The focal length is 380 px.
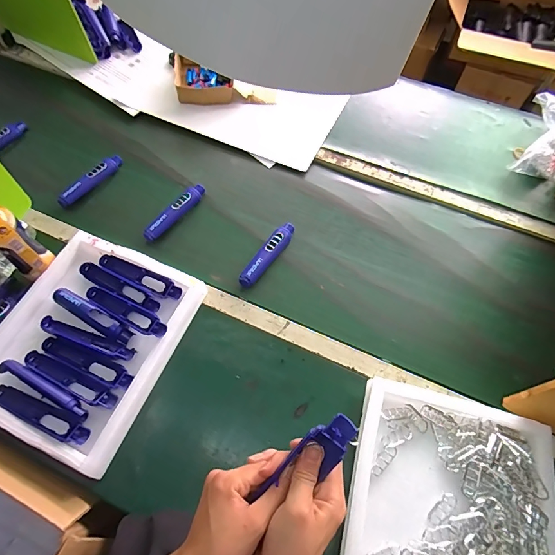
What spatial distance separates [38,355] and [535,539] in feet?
2.651

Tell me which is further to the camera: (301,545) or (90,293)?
(90,293)

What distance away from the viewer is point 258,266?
2.462ft

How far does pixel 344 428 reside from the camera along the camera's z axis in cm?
35.1

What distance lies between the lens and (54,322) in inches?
26.60

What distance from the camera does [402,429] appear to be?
59.9 centimetres

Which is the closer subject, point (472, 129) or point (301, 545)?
point (301, 545)

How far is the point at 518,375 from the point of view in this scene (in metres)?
0.691

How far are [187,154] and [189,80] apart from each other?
252 mm

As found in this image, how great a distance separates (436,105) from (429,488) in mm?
896

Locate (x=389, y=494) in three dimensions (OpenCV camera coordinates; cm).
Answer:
(16.6, 32.2, 56.2)

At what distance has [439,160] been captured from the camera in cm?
91.3

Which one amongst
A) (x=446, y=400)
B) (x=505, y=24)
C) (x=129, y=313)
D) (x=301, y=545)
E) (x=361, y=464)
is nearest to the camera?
(x=301, y=545)

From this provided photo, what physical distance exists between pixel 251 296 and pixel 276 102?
22.30 inches

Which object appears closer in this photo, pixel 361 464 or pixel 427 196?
pixel 361 464

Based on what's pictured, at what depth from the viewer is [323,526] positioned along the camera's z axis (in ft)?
1.071

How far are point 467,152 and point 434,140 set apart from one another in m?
0.084

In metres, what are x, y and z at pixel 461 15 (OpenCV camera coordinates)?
(0.909, -1.294, 1.868)

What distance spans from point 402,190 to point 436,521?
648mm

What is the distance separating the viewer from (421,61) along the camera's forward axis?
1983 mm

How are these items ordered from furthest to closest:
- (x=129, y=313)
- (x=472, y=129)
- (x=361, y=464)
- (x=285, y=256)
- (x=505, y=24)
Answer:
(x=505, y=24), (x=472, y=129), (x=285, y=256), (x=129, y=313), (x=361, y=464)

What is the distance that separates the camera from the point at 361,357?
68.9cm

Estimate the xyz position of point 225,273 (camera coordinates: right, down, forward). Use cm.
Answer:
(-10.7, -0.9, 77.0)
